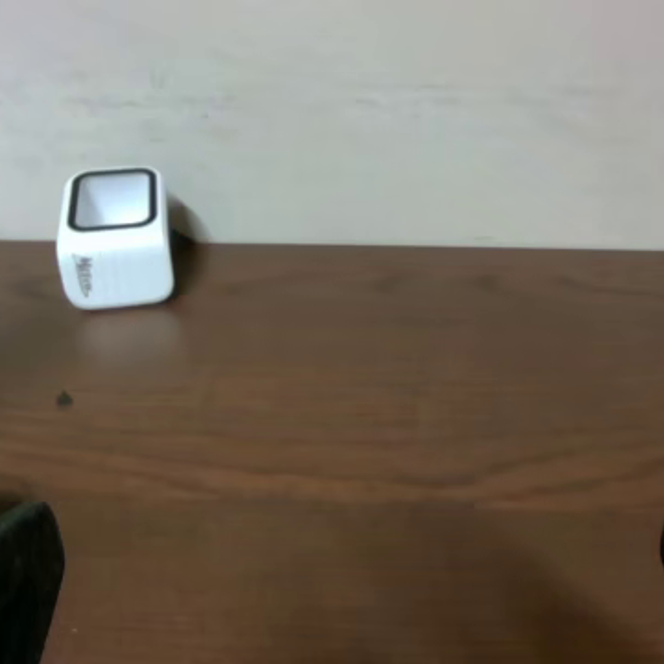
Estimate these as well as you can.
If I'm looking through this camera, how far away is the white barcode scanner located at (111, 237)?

approx. 46.9 centimeters

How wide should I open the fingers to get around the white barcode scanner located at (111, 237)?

approx. 8.4 centimeters

